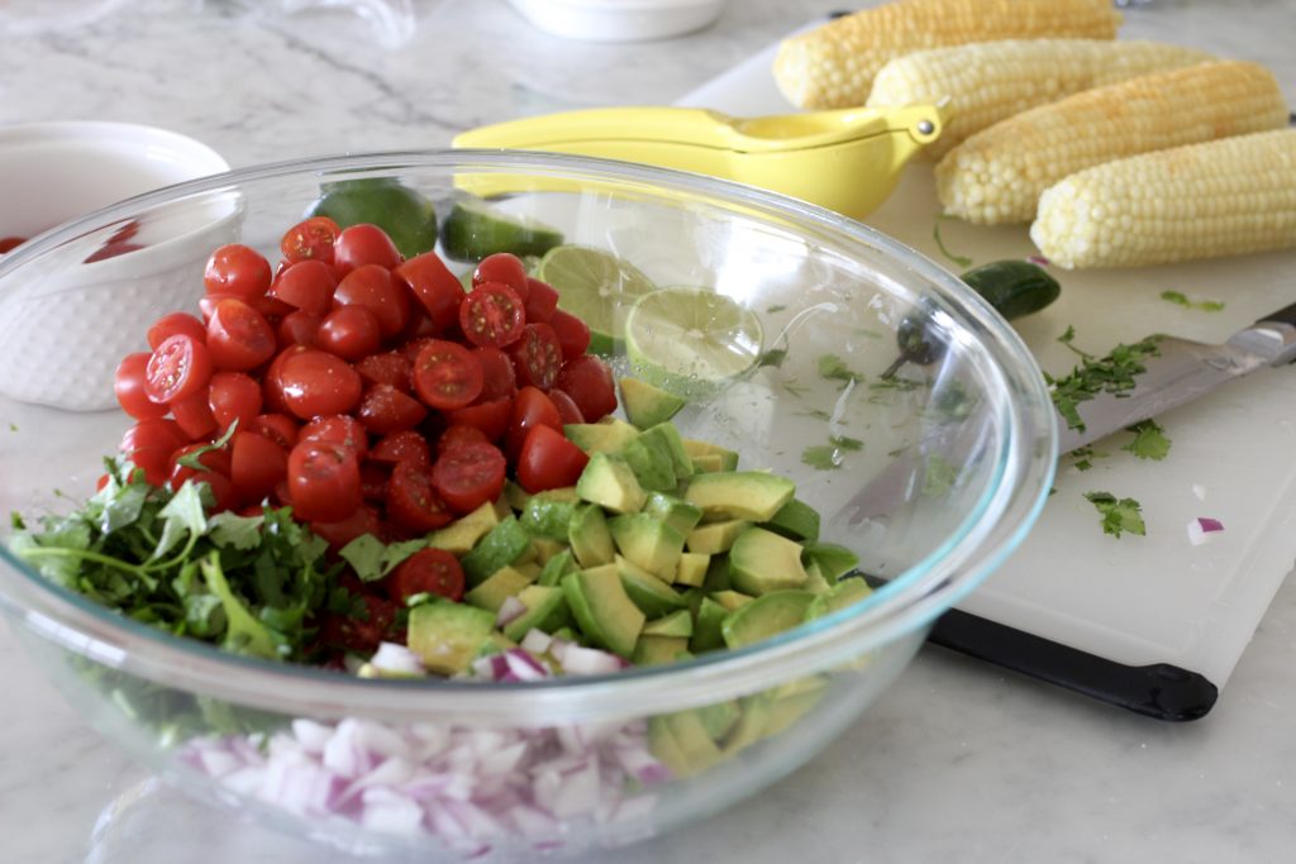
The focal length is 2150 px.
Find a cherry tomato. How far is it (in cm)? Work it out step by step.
Pixel: (318, 383)
Edges: (279, 375), (360, 394)
Span in the image = √((360 - 279)² + (394 - 375)²) = 83 px
Real span ≈ 2.4 cm
Distance = focal length · real span / span in the image = 2150 · 2.4 / 83 = 62.2 cm
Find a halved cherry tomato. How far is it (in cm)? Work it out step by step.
Pixel: (427, 577)
Edges: (384, 583), (463, 572)
Span in the image = √((463 - 384)² + (583 - 572)²) = 80 px
Real span ≈ 2.2 cm
Distance = focal length · real span / span in the image = 2150 · 2.2 / 80 = 59.1 cm
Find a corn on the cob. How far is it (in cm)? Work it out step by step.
Pixel: (1101, 133)
Edges: (935, 187), (1273, 79)
Span in the image = √((1273 - 935)² + (187 - 79)²) = 355 px
Real span ≈ 15.4 cm
Distance = focal length · real span / span in the image = 2150 · 15.4 / 355 = 93.3 cm
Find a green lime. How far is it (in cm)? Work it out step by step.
Pixel: (691, 339)
Edges: (627, 335), (760, 344)
Span in the image = √((760 - 627)² + (344 - 335)²) = 133 px
Real span ≈ 4.6 cm
Distance = focal length · real span / span in the image = 2150 · 4.6 / 133 = 74.4 cm
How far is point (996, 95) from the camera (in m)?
0.96
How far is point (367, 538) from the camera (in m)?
0.61
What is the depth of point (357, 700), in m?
0.52
